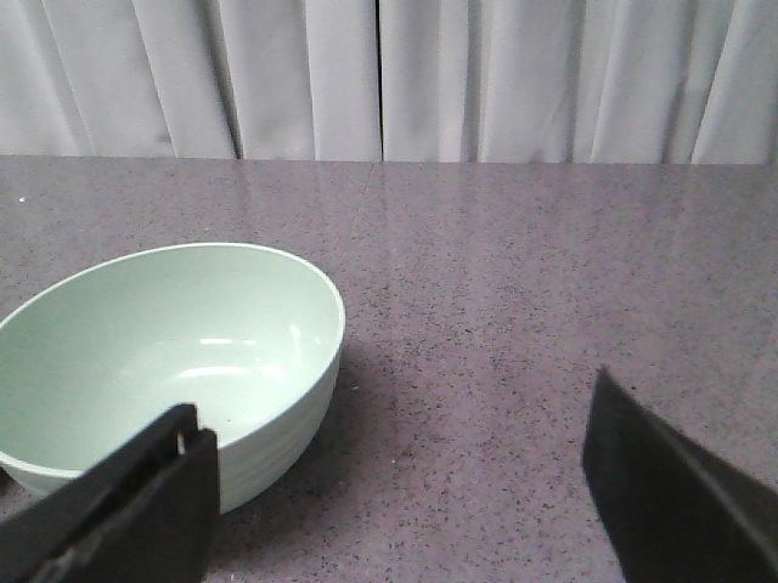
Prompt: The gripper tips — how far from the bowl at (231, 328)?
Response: Roughly 335mm

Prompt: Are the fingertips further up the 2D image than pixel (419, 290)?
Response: No

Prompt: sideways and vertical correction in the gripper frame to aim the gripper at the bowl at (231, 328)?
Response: Left by 116mm; down by 115mm

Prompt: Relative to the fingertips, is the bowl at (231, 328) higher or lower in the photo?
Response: Higher

